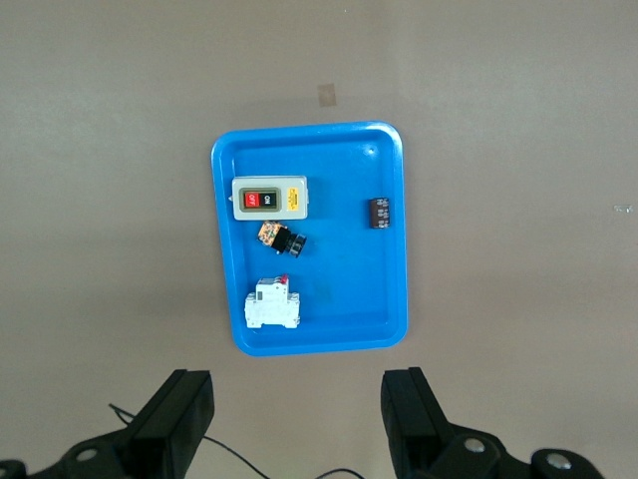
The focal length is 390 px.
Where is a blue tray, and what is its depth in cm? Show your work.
Pixel: (349, 273)
Edge pixels: (304, 126), (320, 352)
Apparent size = √((320 - 304)² + (352 - 126)²) = 227 px
Actual size ≈ 32.9 cm
Depth = focal length · actual size / apparent size = 390 · 32.9 / 227 = 56.5 cm
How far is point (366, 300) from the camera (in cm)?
59.7
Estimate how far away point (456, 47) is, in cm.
52.5
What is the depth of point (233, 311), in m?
0.565
